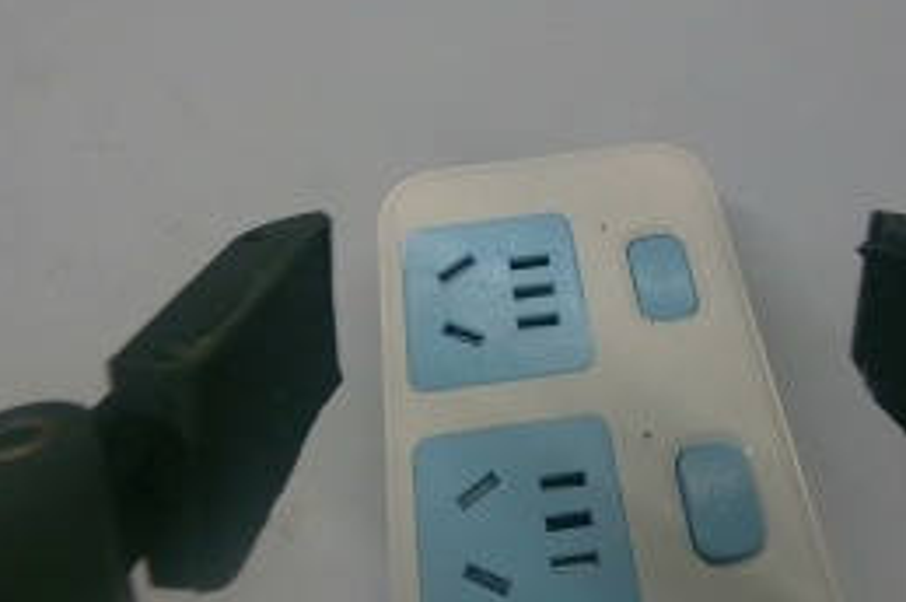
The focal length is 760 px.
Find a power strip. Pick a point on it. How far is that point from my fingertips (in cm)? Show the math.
Where the fingertips would meet: pixel (590, 257), depth ≈ 11.2 cm
Power strip: pixel (599, 505), depth ≈ 12.5 cm
Forward = object depth − fingertip depth = 12.5 − 11.2 = 1.3 cm
Right of the fingertips ≈ 0.3 cm
Down from the fingertips ≈ 4.2 cm
Total distance = √(forward² + right² + down²) = √(1.3² + 0.3² + 4.2²) = 4.4 cm
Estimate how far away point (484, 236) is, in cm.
15.3
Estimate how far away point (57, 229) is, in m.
0.191
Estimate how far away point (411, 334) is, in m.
0.142
